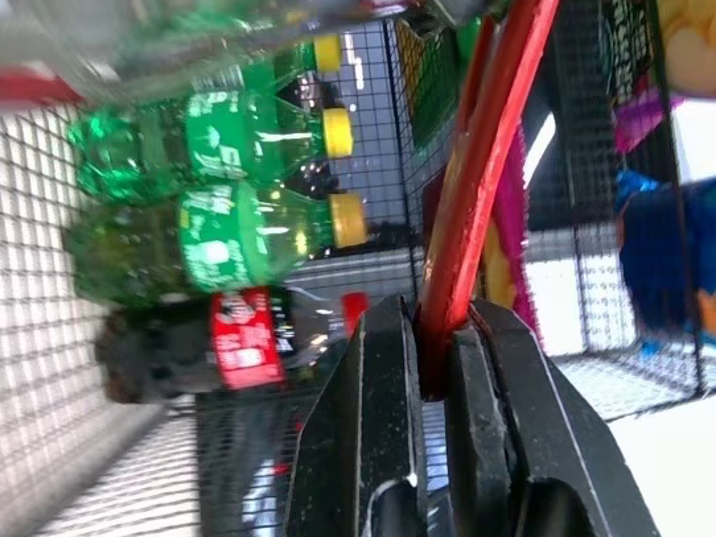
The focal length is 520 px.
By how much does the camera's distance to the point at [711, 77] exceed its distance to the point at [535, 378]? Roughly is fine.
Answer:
8 inches behind.
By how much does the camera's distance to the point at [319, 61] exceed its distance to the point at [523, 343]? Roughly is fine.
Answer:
10 inches behind.
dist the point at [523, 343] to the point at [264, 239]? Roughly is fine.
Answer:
~9 inches
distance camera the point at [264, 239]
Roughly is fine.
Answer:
Its depth is about 11 inches.
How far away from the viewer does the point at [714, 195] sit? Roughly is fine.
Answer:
That's 11 inches.
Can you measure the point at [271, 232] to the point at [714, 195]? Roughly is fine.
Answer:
My estimate is 9 inches.
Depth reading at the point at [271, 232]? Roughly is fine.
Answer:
Maybe 11 inches.
